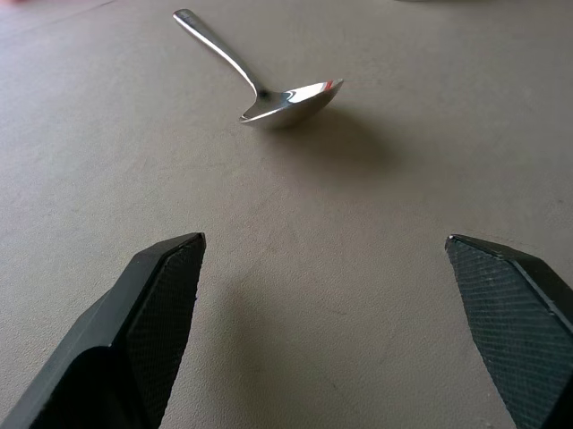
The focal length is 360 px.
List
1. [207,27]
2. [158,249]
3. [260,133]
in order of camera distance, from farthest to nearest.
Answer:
[207,27], [260,133], [158,249]

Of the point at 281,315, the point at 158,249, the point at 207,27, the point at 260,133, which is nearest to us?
the point at 158,249

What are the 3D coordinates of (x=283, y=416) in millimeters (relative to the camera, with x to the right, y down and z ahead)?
(-1, 51, 89)

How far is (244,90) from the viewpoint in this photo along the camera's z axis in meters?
0.16

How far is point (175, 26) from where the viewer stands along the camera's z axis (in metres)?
0.20

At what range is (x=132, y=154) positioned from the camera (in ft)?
0.48

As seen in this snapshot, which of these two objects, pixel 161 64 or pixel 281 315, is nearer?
pixel 281 315

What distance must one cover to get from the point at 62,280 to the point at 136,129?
7.3 centimetres

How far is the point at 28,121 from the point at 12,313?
0.328 ft

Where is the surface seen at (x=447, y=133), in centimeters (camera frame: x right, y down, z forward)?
(6.4, -3.3, 14.0)

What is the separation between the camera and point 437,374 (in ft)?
0.30

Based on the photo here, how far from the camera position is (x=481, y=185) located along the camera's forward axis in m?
0.12

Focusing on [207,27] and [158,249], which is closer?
[158,249]

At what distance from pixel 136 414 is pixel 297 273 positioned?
0.06 meters

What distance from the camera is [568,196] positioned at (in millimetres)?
120

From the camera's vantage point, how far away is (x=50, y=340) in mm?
104

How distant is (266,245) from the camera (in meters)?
0.12

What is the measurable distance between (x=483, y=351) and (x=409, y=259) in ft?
0.12

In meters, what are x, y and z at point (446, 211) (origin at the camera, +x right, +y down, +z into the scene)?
(0.055, -0.002, 0.120)

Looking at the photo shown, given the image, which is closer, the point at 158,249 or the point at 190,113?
the point at 158,249

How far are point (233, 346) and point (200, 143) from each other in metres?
0.09

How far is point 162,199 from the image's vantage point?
0.434 ft

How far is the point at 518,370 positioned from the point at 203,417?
7.4cm
